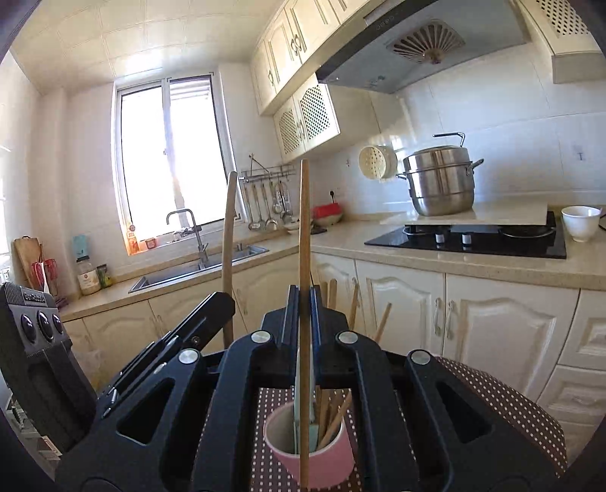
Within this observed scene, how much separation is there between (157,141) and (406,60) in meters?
1.721

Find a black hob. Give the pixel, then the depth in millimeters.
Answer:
(474,238), 566 millimeters

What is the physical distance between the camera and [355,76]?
86.3 centimetres

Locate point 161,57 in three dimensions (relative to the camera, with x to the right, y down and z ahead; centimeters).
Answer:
(-107.8, -134.8, 113.8)

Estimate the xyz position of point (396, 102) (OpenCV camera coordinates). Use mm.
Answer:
(524, -751, 1098)

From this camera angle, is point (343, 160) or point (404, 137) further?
point (343, 160)

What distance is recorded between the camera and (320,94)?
1166mm

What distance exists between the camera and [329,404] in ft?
0.611

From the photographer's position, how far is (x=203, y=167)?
5.298 feet

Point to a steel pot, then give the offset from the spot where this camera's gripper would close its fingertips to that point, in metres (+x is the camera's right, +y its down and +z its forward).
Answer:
(439,182), offset (0.478, -0.222, 0.581)

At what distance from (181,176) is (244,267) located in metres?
0.952

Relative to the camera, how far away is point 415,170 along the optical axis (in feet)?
2.512

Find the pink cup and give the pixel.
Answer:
(314, 466)

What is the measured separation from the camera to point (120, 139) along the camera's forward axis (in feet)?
4.155

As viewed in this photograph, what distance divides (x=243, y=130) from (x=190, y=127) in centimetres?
44.1

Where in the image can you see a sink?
(197, 269)

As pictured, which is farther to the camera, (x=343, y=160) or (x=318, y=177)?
(x=318, y=177)

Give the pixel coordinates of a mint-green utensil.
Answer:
(314, 436)

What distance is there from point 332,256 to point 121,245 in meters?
1.394

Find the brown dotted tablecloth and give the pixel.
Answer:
(492, 397)

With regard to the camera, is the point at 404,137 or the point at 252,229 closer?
the point at 404,137

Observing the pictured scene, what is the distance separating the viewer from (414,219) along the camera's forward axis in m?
0.787

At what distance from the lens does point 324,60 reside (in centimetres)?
101.6
